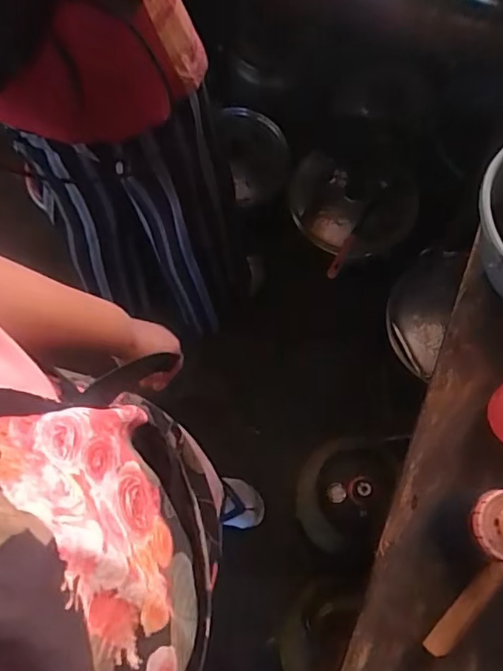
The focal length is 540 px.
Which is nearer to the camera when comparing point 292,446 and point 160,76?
point 160,76

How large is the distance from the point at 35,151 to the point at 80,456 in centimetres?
72.8

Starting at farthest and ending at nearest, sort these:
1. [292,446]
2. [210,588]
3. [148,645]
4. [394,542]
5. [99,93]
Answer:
[292,446] > [99,93] > [394,542] > [210,588] > [148,645]

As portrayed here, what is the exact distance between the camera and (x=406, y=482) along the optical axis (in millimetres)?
577

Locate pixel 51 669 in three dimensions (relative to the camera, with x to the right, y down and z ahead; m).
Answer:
(-0.074, 0.126, 0.209)

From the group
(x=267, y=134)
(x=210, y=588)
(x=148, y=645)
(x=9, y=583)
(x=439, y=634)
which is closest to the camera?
(x=9, y=583)

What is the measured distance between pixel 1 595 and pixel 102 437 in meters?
0.107

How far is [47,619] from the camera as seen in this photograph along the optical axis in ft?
0.699

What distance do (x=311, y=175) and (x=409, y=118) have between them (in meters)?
0.286

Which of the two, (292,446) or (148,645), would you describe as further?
(292,446)

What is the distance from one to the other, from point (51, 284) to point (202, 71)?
0.390 metres

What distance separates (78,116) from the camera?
65.9 cm

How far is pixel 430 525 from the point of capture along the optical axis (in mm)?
556

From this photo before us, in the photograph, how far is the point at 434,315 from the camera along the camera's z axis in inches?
45.79

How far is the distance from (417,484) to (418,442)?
0.048 m

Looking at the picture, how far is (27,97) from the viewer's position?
0.639 metres

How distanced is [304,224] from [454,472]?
918 mm

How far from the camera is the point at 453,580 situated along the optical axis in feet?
1.750

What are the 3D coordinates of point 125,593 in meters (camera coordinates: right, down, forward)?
(-0.061, 0.128, 0.271)

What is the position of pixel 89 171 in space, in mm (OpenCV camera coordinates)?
(-281, -289, 1024)

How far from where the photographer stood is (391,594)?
0.542m

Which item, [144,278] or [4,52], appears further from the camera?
[144,278]

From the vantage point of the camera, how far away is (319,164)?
136.4cm
